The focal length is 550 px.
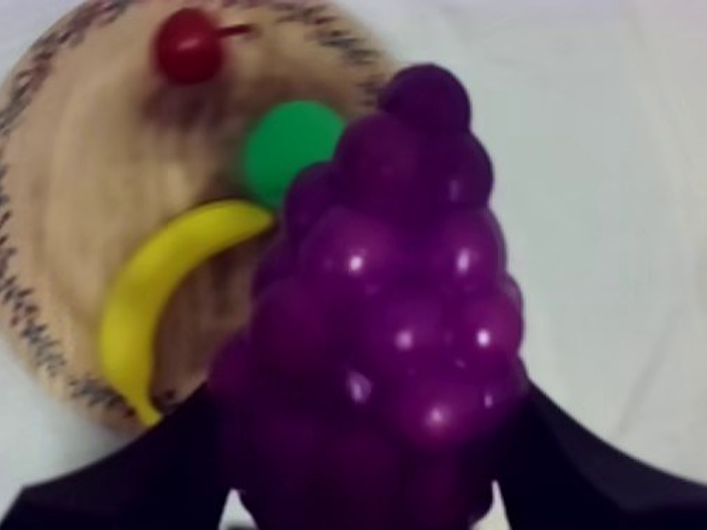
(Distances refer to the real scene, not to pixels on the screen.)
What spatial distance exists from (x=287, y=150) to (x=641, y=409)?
1.192 ft

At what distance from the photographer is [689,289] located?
425mm

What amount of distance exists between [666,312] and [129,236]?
42.5 cm

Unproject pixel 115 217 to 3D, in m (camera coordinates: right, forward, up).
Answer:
(-0.147, 0.314, 0.029)

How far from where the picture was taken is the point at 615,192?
402 millimetres

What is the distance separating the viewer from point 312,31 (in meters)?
0.337

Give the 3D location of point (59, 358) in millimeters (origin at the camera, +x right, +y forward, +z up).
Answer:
(-182, 301, -57)

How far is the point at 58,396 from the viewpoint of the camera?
0.299 metres

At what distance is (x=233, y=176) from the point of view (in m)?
0.334

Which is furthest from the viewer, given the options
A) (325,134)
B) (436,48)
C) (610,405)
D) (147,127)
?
(610,405)

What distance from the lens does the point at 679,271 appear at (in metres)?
0.422

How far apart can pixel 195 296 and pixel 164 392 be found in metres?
0.063

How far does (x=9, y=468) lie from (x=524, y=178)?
415 millimetres

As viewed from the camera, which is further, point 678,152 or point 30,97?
point 678,152

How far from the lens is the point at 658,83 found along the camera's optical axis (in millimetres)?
412

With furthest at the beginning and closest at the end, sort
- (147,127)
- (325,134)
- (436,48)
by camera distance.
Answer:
(436,48), (147,127), (325,134)

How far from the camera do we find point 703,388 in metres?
0.436

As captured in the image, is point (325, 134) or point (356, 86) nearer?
point (325, 134)

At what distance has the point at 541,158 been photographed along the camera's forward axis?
38.4 centimetres

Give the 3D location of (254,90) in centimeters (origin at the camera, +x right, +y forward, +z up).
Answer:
(-6.4, 33.5, 11.1)

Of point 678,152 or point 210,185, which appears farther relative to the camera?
point 678,152

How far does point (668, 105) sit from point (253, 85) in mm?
353

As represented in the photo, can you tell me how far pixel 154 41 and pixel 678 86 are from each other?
0.427 m
